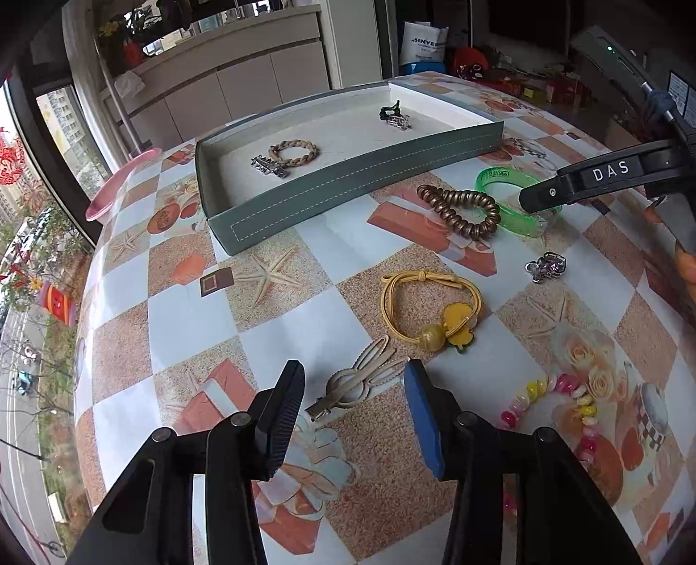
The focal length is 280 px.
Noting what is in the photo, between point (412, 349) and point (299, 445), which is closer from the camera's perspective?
point (299, 445)

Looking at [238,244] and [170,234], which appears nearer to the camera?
[238,244]

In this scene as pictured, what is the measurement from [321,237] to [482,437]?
154 millimetres

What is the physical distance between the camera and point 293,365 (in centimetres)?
10.9

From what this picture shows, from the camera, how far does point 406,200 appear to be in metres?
0.199

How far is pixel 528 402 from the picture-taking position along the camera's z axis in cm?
9.8

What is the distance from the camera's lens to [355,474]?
97 millimetres

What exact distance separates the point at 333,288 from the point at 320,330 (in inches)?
1.07

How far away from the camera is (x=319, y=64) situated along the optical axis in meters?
1.165

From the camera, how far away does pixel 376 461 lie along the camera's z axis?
100 mm

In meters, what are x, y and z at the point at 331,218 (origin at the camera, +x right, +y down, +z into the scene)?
(-0.012, -0.047, 0.196)

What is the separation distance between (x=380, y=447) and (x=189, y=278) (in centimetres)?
16.6

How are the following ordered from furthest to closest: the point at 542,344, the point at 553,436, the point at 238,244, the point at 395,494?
the point at 238,244, the point at 542,344, the point at 395,494, the point at 553,436

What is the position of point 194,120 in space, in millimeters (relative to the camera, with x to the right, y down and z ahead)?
(-792, -850, 1083)

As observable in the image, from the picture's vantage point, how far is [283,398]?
8.7 cm

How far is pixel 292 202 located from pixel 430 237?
9.5 centimetres

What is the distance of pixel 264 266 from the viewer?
6.97 inches

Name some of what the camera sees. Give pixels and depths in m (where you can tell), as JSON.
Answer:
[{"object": "silver clip", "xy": [268, 166], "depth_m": 0.240}, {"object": "braided bracelet", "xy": [293, 152]}, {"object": "yellow elastic hair tie", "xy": [429, 310]}, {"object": "grey-green tray", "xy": [351, 187], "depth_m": 0.196}, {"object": "brown spiral hair tie", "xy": [460, 208]}, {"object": "beige rabbit-shaped hair clip", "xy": [358, 384], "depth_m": 0.123}]
